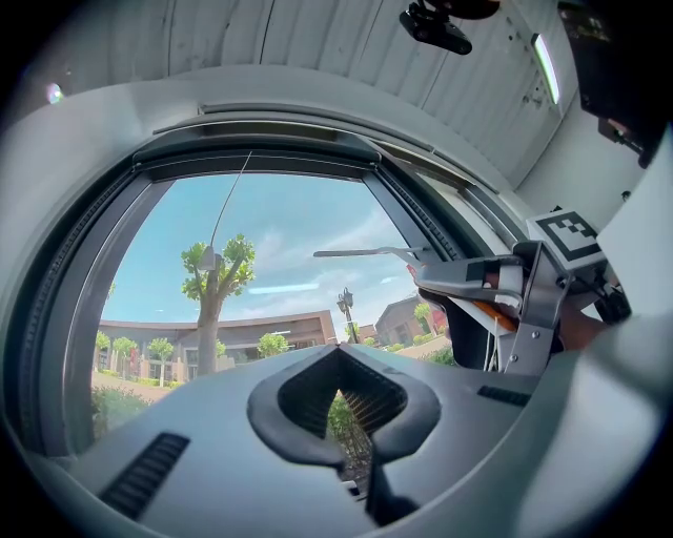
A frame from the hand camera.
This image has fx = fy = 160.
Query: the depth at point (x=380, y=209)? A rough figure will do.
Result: Around 47 cm.
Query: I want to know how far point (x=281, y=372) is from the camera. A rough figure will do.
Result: 7 cm or so.
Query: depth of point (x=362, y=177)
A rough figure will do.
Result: It's about 53 cm away.
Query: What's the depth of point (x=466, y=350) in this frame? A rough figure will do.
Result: It's 12 cm away.
